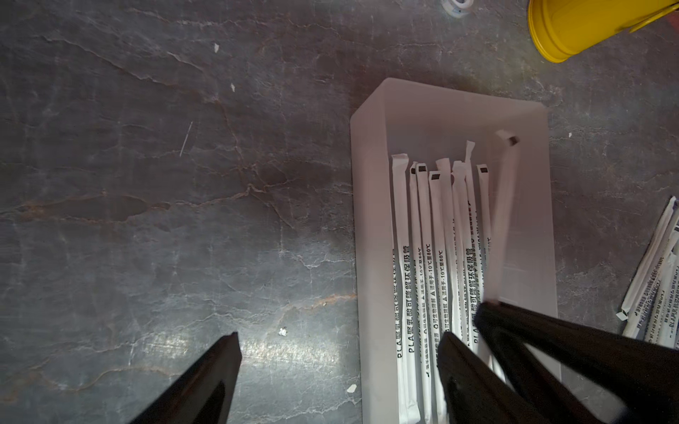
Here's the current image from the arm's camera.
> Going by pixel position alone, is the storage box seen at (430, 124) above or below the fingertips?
In the picture, the storage box seen at (430, 124) is above the fingertips.
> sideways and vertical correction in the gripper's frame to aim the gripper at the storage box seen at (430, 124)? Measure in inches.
Go 3.7 inches right and 2.1 inches up.
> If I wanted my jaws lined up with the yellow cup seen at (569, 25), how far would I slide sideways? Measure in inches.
My estimate is 10.6 inches right.
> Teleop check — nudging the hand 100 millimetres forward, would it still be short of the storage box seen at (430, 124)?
yep
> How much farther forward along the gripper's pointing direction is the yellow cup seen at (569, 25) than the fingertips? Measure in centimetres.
Around 27.2 centimetres forward.
